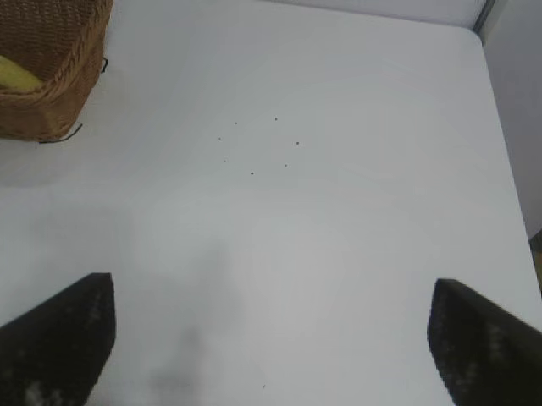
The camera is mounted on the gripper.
- Depth reading at the point at [441, 43]?
- 604 millimeters
- What's the extra depth of the point at [57, 35] beyond the point at [363, 304]?
- 134 millimeters
- Camera-to-point at [135, 353] range?
- 344 millimeters
